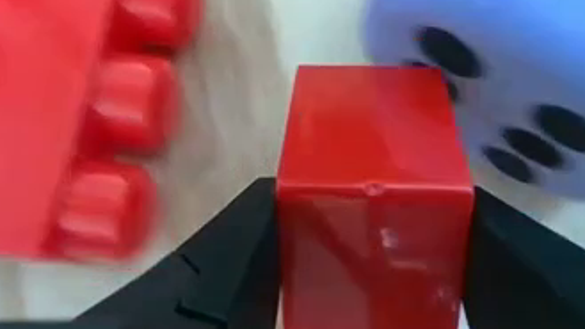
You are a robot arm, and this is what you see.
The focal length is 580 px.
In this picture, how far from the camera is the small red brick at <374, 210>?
9.3 cm

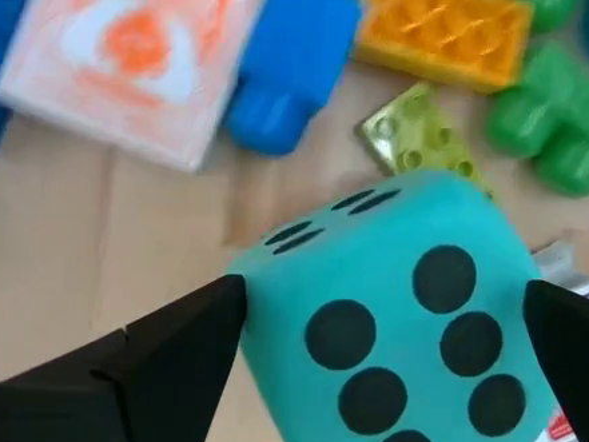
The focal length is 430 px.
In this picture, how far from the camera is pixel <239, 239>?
17.7 cm

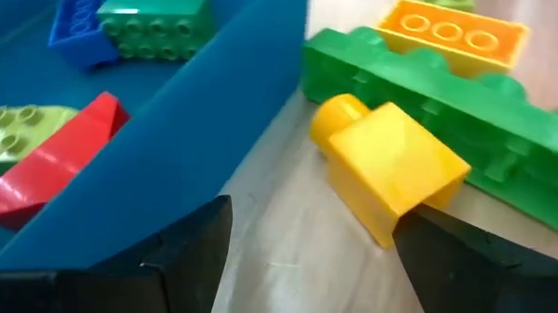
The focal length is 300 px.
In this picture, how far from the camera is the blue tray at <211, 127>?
10.9 cm

